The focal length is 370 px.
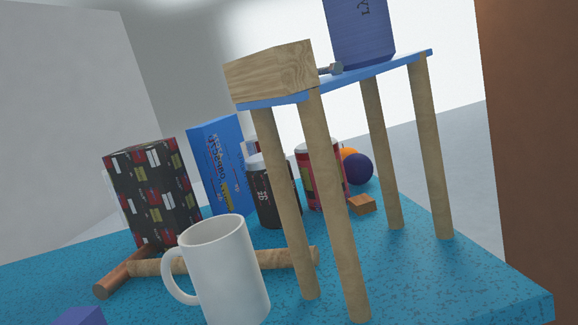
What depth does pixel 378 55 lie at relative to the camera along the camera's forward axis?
36.0cm

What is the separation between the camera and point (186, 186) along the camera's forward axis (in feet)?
2.02

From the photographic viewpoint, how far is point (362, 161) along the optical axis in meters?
0.66

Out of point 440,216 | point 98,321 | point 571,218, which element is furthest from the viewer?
point 571,218

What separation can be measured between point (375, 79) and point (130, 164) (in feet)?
1.27

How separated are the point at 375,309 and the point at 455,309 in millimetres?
70

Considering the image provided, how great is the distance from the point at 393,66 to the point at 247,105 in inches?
5.75

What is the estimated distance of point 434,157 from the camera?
16.31 inches

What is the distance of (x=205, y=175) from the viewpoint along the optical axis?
633 millimetres

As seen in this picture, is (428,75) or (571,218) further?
(571,218)

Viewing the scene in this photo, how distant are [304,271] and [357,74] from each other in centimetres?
20.5

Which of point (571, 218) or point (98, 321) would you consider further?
point (571, 218)

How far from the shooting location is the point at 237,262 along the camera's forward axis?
35.9cm

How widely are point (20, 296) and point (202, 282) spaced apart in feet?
1.41

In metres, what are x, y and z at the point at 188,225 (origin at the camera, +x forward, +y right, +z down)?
(0.607, -0.165, 0.103)

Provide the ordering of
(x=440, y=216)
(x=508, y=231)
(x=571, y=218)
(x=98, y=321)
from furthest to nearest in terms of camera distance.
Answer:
(x=508, y=231) → (x=571, y=218) → (x=440, y=216) → (x=98, y=321)

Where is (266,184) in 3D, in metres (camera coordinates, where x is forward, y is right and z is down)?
(0.563, -0.035, 0.033)

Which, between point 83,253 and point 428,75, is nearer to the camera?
point 428,75

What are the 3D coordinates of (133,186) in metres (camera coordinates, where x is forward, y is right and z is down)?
(0.588, -0.247, 0.037)

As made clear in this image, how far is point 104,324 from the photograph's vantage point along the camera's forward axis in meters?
0.38

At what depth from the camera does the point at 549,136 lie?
0.71m

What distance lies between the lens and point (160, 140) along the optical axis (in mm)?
600

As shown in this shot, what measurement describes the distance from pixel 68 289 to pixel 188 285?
226mm
